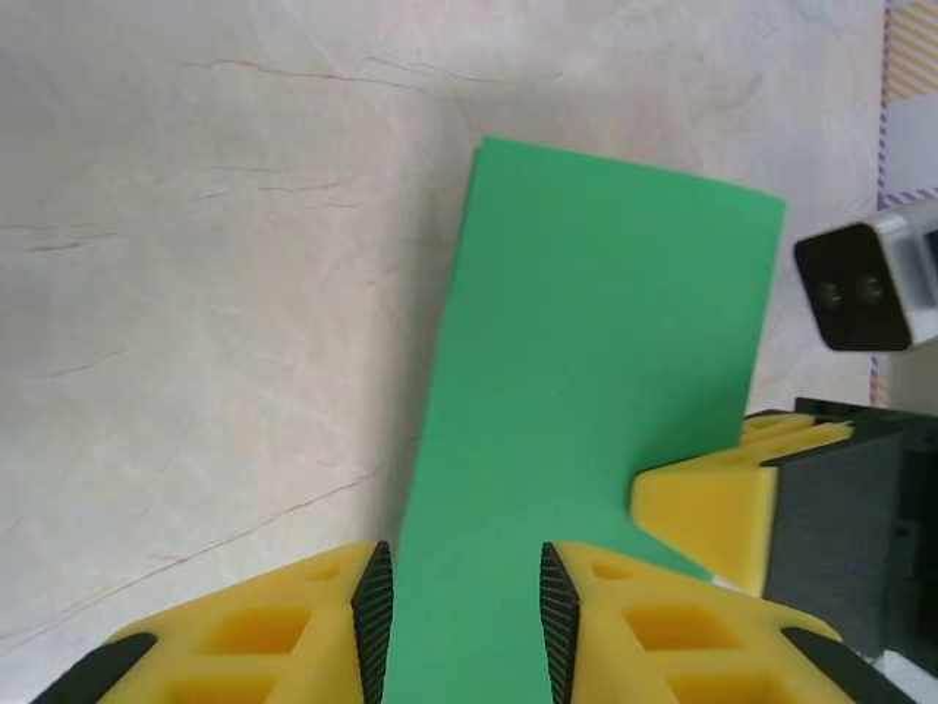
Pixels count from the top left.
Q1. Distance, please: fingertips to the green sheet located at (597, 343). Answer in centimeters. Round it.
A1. Something like 9 centimeters.

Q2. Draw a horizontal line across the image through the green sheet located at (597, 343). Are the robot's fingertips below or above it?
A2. In the image, the robot's fingertips are below the green sheet located at (597, 343).

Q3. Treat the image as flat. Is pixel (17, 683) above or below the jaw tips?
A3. In the image, pixel (17, 683) is below the jaw tips.

